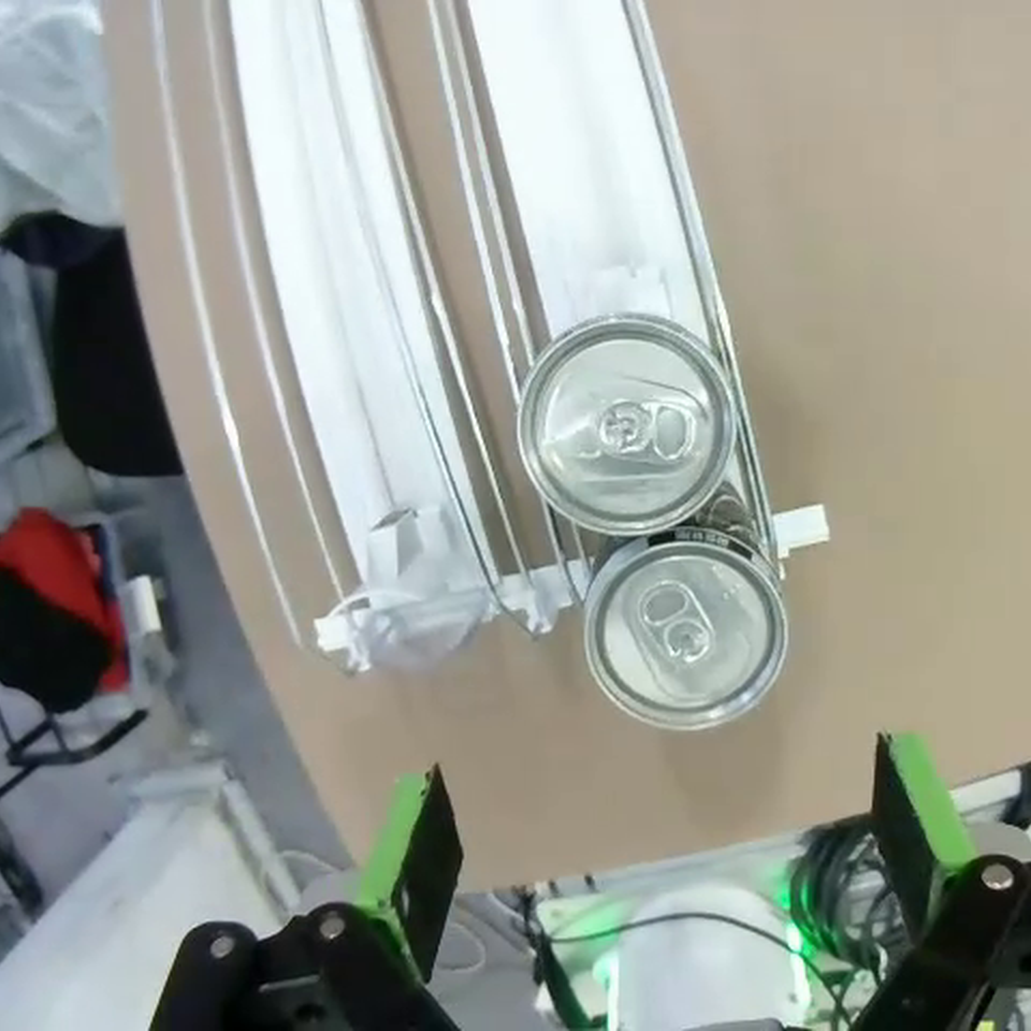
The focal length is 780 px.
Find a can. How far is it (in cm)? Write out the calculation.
Pixel: (623, 413)
Opposite edges: (627, 316), (627, 535)
Span in pixels = 535 - 316 = 219 px
True span: about 5.5 cm
Distance from the camera = focal length * true span / span in pixels = 780 * 5.5 / 219 = 19.6 cm
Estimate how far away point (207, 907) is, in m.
1.274
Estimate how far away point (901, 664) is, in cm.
36.2
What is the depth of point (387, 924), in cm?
9.9
